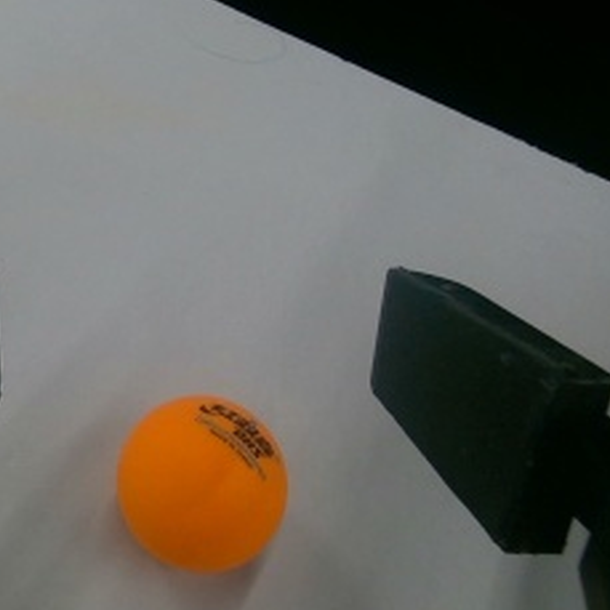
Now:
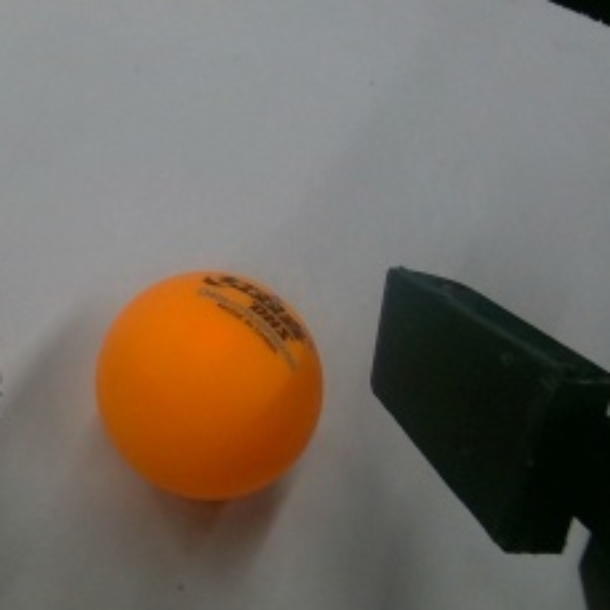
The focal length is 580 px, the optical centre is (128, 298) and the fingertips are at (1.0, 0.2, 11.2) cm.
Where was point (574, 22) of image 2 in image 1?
[514, 146]
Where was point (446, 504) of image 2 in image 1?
[390, 577]
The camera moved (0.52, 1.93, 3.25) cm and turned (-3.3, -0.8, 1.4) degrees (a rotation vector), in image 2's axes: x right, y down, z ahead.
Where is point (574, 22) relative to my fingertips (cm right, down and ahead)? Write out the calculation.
Same point in image 1: (514, 146)
Lens distortion: small
Without the rotation = (514, 146) rotated by (3.3, 0.8, -1.4) degrees = (528, 98)
Disparity in y = 98 - 22 = 76 px
Pixels from centre = 98 - 298 = -200 px
Depth = (focal length * move down - pixels from centre * move ahead) / disparity = (580 * 1.93 - (-200) * 3.25) / 76 = (1119.4 - (-650)) / 76 = 1769.4 / 76 = 23.3 cm
Right of the camera: about 18.1 cm
Down from the camera: about -11.2 cm
From the fingertips = (right, down, depth) - fingertips = (18.1, -11.2, 23.3) - (1.0, 0.2, 11.2) = (17.1, -11.4, 12.1) cm
Would closing now pinch that exact spot? no
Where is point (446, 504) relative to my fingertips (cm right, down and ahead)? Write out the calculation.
Same point in image 1: (390, 577)
Lens distortion: small
Without the rotation = (390, 577) rotated by (3.3, 0.8, -1.4) degrees = (399, 532)
Disparity in x = 399 - 446 = -47 px
Pixels from centre = 399 - 128 = 271 px
Depth = (focal length * move right - pixels from centre * move ahead) / disparity = (580 * 0.52 - 271 * 3.25) / (-47) = (301.6 - 880.75) / (-47) = -579.15 / (-47) = 12.3 cm
Right of the camera = (x - centre x) * depth / focal length = (446 - 128) * 12.3 / 580 = 6.7 cm
Down from the camera = (y - centre y) * depth / focal length = (504 - 298) * 12.3 / 580 = 4.4 cm
From the fingertips = (right, down, depth) - fingertips = (6.7, 4.4, 12.3) - (1.0, 0.2, 11.2) = (5.7, 4.2, 1.1) cm
Would closing now pinch that exact spot? no
